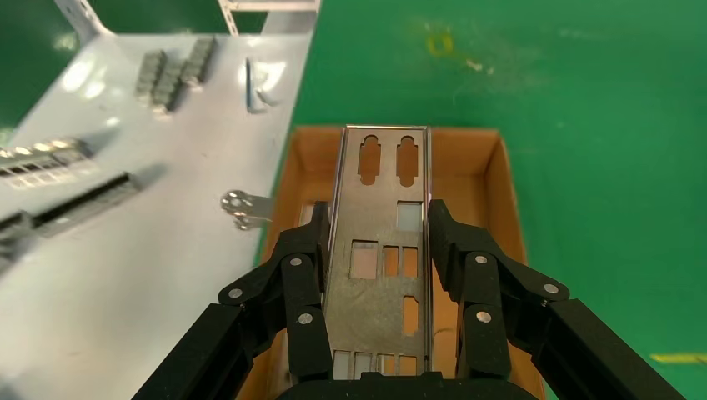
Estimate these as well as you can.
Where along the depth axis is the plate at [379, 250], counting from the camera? It's roughly 16 centimeters from the lens.
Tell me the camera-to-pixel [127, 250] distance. Looks like 46 centimeters.
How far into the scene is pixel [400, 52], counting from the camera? Estimated at 45 centimeters.
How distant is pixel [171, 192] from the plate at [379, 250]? 44 centimeters
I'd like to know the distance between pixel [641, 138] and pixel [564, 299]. About 36 centimeters apart.
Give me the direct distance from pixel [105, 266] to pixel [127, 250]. Approximately 3 centimeters.
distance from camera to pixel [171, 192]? Estimated at 50 centimeters.
